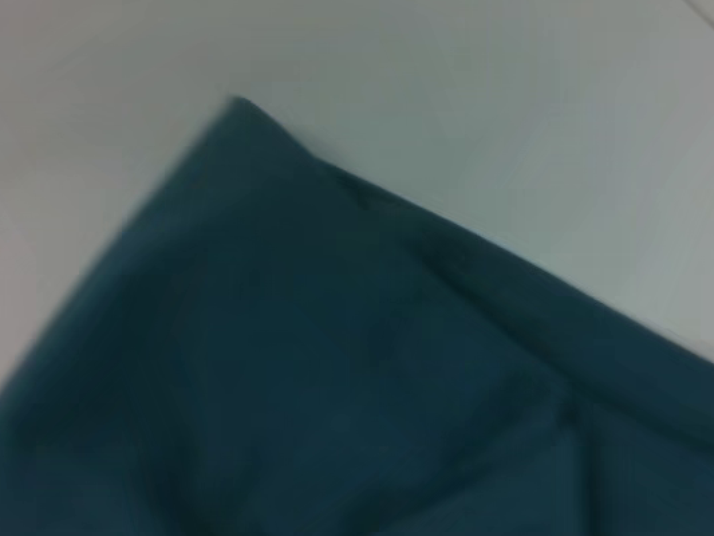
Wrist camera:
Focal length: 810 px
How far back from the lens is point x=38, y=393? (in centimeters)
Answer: Point x=38, y=393 sits about 28.8cm away.
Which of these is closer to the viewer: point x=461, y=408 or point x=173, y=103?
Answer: Closer: point x=461, y=408
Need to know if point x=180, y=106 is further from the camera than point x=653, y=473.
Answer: Yes.
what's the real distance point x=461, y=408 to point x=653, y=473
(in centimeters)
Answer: My estimate is 7.2cm.
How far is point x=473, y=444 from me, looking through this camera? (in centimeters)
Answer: It's roughly 28.8cm from the lens.
